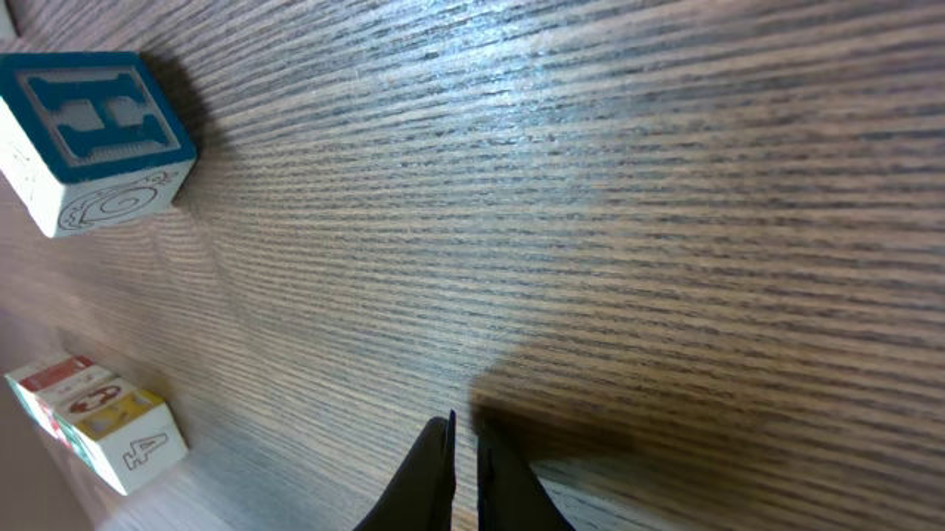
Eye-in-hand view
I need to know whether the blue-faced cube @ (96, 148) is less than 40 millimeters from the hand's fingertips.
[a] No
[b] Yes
[a] No
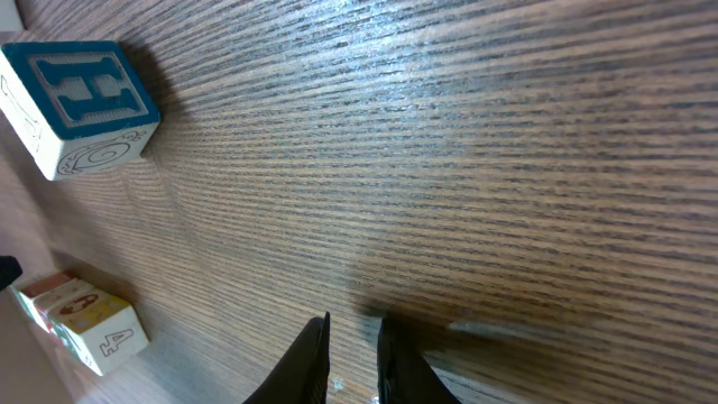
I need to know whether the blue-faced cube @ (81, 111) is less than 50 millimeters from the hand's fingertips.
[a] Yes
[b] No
[b] No
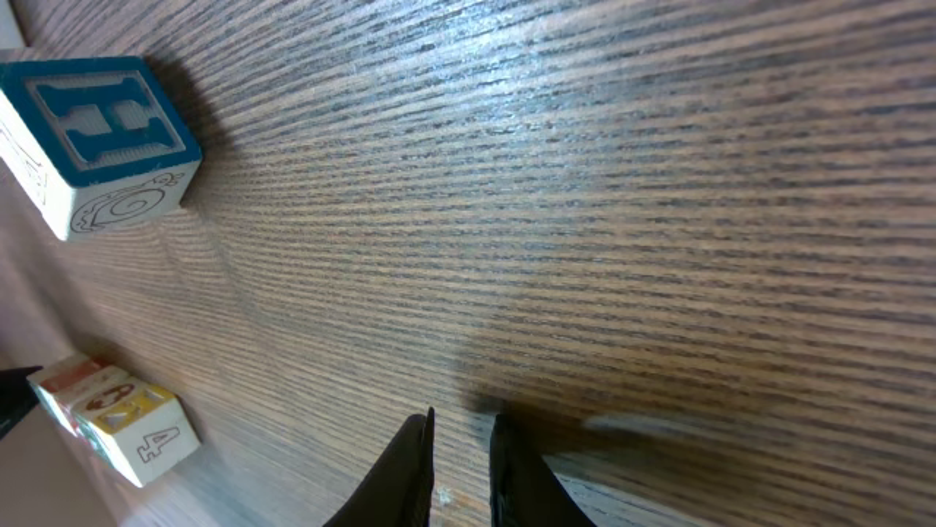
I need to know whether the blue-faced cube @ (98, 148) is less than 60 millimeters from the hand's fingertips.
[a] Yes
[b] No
[b] No
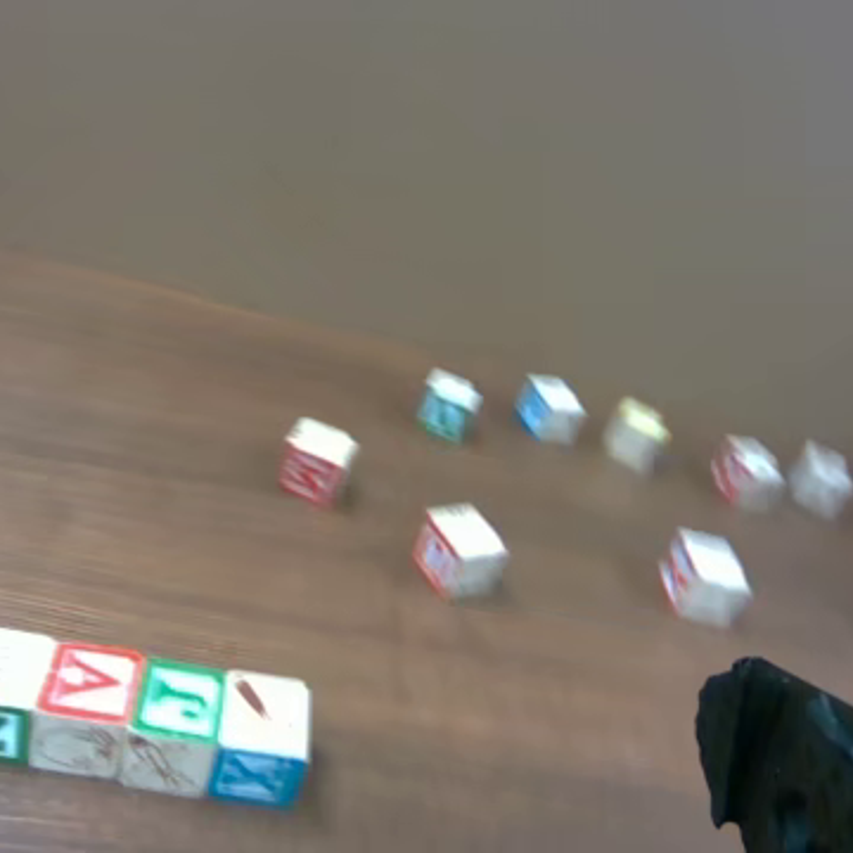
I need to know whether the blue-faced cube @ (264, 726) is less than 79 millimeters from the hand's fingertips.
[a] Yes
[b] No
[b] No
